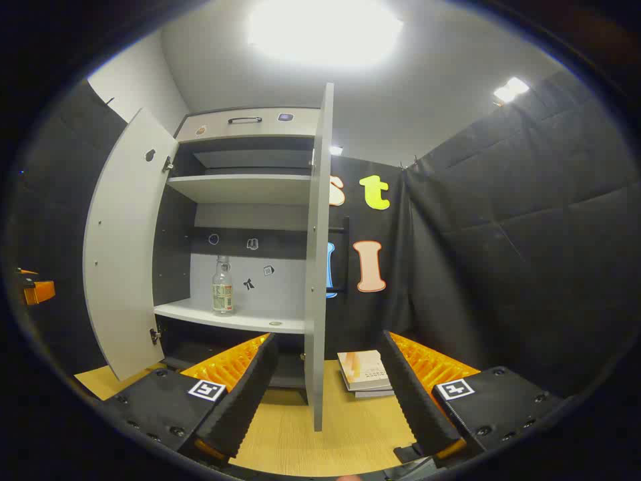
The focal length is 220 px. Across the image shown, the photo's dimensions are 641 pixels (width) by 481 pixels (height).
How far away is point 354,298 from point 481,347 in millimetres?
755

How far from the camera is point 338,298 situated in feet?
3.736

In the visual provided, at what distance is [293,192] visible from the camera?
728mm

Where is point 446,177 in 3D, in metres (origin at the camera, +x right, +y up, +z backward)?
(0.685, 0.399, -0.975)

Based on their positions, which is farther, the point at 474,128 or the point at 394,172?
the point at 394,172

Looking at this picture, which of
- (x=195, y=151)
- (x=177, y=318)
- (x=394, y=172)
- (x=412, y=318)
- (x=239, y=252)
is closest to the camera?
(x=177, y=318)

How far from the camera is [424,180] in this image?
1.163 meters

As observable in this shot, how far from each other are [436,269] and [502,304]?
1.482 feet

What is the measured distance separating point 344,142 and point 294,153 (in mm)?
1261

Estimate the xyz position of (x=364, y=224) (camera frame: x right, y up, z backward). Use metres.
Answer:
(0.268, 0.108, -1.264)

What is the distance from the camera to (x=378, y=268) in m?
1.219

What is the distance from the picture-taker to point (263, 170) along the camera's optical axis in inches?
34.28

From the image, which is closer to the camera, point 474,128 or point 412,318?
point 474,128

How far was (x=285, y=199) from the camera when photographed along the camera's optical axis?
2.630 ft

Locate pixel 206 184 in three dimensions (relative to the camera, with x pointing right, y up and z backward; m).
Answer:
(-0.379, 0.211, -0.614)

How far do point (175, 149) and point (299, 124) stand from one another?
1.496 feet

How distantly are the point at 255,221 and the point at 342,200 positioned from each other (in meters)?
0.606

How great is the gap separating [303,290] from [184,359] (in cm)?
57.3

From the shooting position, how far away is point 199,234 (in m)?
0.807

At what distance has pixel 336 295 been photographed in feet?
3.733

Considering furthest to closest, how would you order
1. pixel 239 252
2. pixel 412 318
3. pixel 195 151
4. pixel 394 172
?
pixel 394 172
pixel 412 318
pixel 239 252
pixel 195 151

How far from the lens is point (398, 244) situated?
4.148 ft

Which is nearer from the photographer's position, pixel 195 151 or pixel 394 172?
pixel 195 151
